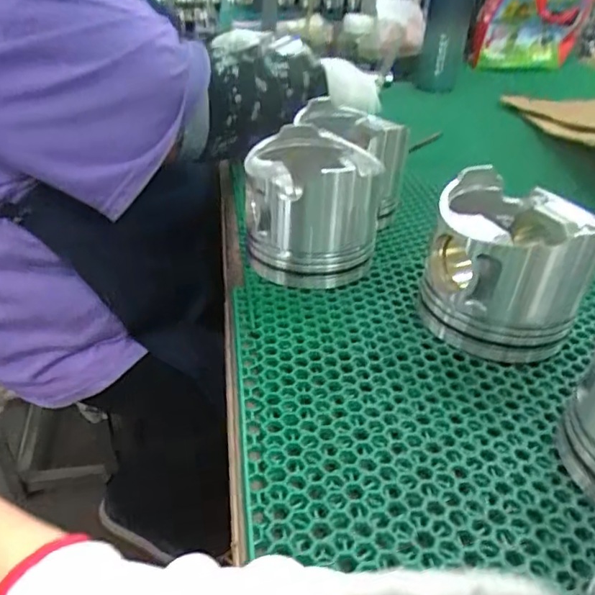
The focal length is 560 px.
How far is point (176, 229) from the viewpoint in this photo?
65.8cm

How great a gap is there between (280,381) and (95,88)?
326 mm

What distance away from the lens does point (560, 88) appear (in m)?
1.367

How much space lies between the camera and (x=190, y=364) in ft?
2.427

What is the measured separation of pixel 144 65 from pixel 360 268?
0.936ft

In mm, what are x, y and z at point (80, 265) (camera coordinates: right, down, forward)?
(-258, -38, 654)

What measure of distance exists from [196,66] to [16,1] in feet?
0.535

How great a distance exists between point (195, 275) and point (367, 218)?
1.014 feet

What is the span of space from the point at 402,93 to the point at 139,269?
680 mm

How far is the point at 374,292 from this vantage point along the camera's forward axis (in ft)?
1.502

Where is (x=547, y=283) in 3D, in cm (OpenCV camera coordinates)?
(16.3, -0.9, 37.3)

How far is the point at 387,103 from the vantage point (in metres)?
1.091

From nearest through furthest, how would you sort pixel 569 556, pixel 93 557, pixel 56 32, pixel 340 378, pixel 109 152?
pixel 93 557 → pixel 569 556 → pixel 340 378 → pixel 56 32 → pixel 109 152

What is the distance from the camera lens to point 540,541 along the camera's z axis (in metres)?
0.284

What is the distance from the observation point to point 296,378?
37.1 centimetres

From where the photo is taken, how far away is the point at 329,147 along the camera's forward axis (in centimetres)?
48.9

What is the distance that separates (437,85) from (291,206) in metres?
0.774

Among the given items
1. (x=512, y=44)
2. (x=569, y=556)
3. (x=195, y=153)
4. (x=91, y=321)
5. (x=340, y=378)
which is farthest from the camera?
(x=512, y=44)

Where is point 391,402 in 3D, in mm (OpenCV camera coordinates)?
(61, 68, 361)

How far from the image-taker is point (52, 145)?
1.826 ft

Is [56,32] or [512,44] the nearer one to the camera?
[56,32]

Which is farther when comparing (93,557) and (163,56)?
(163,56)

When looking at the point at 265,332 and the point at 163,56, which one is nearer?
the point at 265,332
